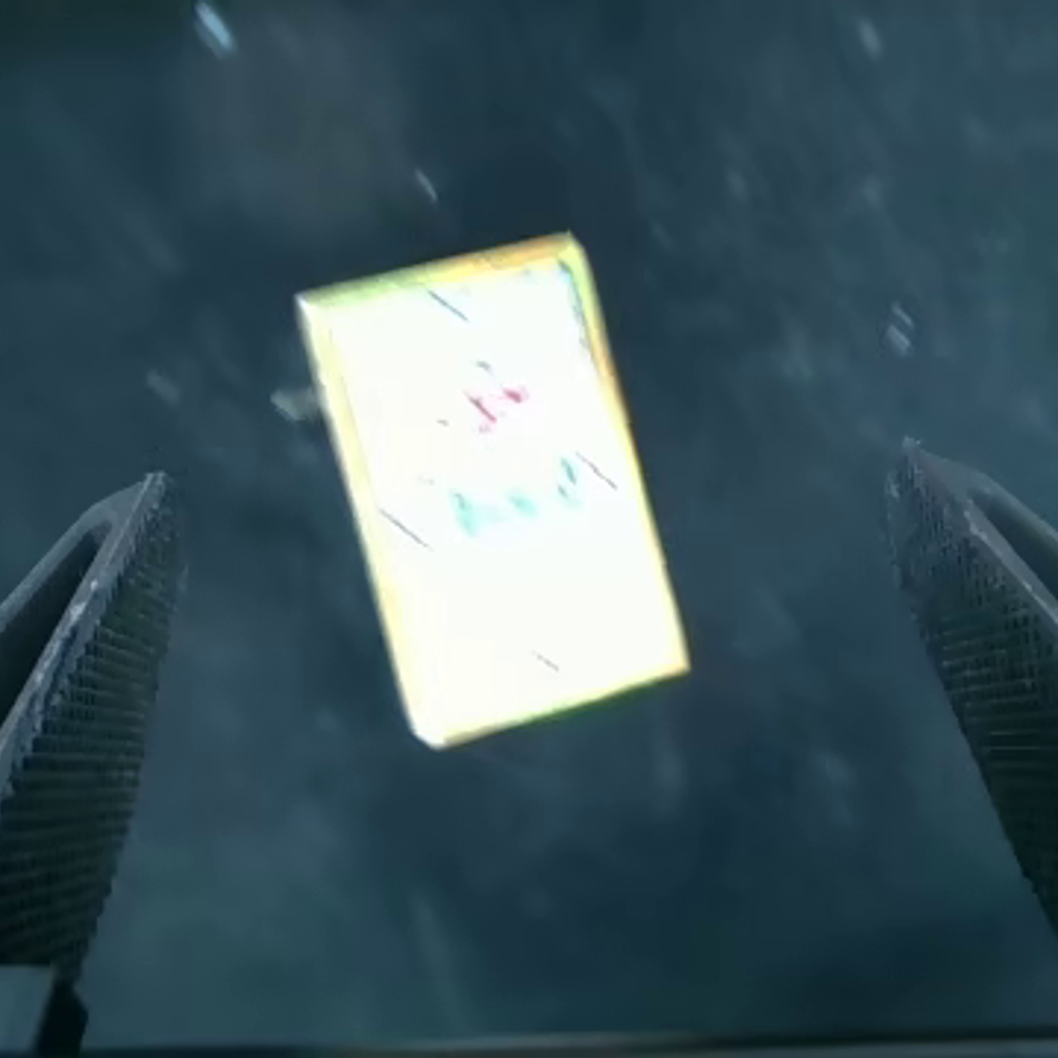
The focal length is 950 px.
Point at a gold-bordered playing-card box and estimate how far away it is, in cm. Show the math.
Pixel: (456, 342)
Endpoints: (436, 265), (557, 713)
Span in the image = sqrt((557 - 436)^2 + (713 - 265)^2) = 464 px
Real span ≈ 9.9 cm
Depth = focal length * real span / span in the image = 950 * 9.9 / 464 = 20.3 cm
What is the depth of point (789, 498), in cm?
23.5
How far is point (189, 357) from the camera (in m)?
0.21
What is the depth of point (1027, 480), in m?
0.25
